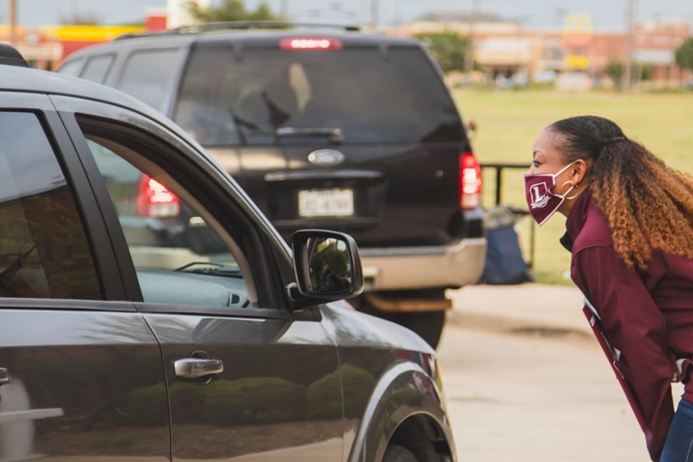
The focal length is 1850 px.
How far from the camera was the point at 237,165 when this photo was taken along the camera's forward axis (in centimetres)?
1205

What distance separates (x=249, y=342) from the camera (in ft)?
16.2

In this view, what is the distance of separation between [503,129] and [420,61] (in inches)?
2198

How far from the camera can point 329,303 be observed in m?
5.64

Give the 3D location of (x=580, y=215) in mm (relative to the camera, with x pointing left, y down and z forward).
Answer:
(-649, -42, 5122)

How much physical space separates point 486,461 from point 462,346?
5.23 metres

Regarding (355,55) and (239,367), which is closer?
(239,367)

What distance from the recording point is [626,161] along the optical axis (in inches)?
199

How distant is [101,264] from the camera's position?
4.47 metres

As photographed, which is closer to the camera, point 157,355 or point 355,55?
point 157,355

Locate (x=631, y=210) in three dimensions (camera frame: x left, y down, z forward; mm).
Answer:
(-772, -55, 4999)

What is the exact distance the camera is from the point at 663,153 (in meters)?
61.6

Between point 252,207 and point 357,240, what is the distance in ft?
24.8

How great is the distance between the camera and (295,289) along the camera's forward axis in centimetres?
528

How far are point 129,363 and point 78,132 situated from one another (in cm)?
62

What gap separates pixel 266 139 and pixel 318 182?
45 centimetres

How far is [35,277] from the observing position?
13.9 feet

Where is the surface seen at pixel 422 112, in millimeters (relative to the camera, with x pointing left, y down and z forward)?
(-516, -802, 12589)

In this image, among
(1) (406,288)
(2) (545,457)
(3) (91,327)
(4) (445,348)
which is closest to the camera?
(3) (91,327)

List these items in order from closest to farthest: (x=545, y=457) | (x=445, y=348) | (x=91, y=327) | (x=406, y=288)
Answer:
(x=91, y=327) < (x=545, y=457) < (x=406, y=288) < (x=445, y=348)

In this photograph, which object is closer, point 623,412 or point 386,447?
point 386,447

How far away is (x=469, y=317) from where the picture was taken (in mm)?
17254

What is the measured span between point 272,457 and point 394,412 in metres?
0.81
